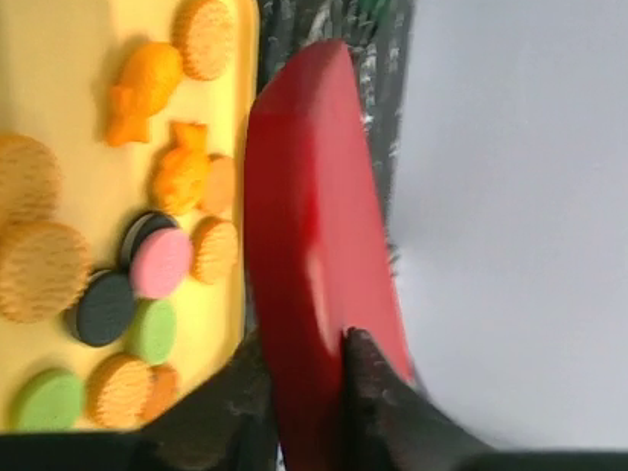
Tell me: the spot at pixel (16,244) or the spot at pixel (456,16), which is nearer the camera? Tell me briefly.
=> The spot at pixel (16,244) is closer.
Tell me: the spot at pixel (480,390) or the spot at pixel (509,29), which is nearer the camera? Tell me briefly.
=> The spot at pixel (509,29) is closer.
Tell me: the spot at pixel (105,371) or the spot at pixel (558,279), which is nearer the camera? Tell me briefly.
=> The spot at pixel (105,371) is closer.
Find the depth of the spot at pixel (78,34). Roughly is fine. Tell me briefly.
=> Its depth is about 29cm.
